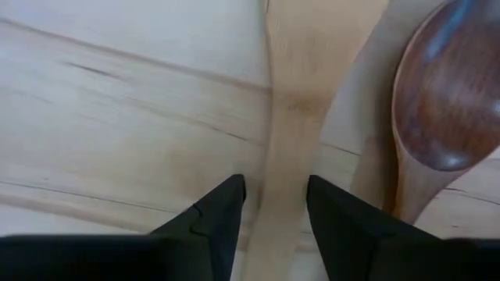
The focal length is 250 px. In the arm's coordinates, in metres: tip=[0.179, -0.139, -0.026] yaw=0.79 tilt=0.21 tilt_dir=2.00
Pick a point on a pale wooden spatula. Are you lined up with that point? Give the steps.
Pale wooden spatula: at (293, 124)
Spot straight below the gripper: (274, 184)
Error right in the image ≈ 0.005 m
Error up in the image ≈ 0.026 m
Image right, in the arm's axes = (cos(yaw), sin(yaw)) = (cos(0.79), sin(0.79)) = (0.704, 0.710)
Image up, in the arm's axes = (-sin(yaw), cos(yaw)) = (-0.710, 0.704)
Move = error right * image right + error up * image up = 0.005 * (0.704, 0.710) + 0.026 * (-0.710, 0.704) = (-0.015, 0.022) m
Target = tip + move = (0.179, -0.139) + (-0.015, 0.022) = (0.164, -0.117) m
Length of the move = sqrt((-0.015)^2 + 0.022^2) = 0.027 m
Lined up (within 0.02 m)? 0.027 >= 0.02, so no
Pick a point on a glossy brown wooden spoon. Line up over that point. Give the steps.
Glossy brown wooden spoon: at (445, 101)
Spot straight below the gripper: (274, 184)
Error right in the image ≈ 0.056 m
Error up in the image ≈ 0.034 m
Image right, in the arm's axes = (cos(yaw), sin(yaw)) = (cos(0.79), sin(0.79)) = (0.704, 0.710)
Image up, in the arm's axes = (-sin(yaw), cos(yaw)) = (-0.710, 0.704)
Move = error right * image right + error up * image up = 0.056 * (0.704, 0.710) + 0.034 * (-0.710, 0.704) = (0.015, 0.064) m
Target = tip + move = (0.179, -0.139) + (0.015, 0.064) = (0.194, -0.075) m
Length of the move = sqrt(0.015^2 + 0.064^2) = 0.066 m
Lined up already (within 0.02 m)? 0.066 >= 0.02, so no
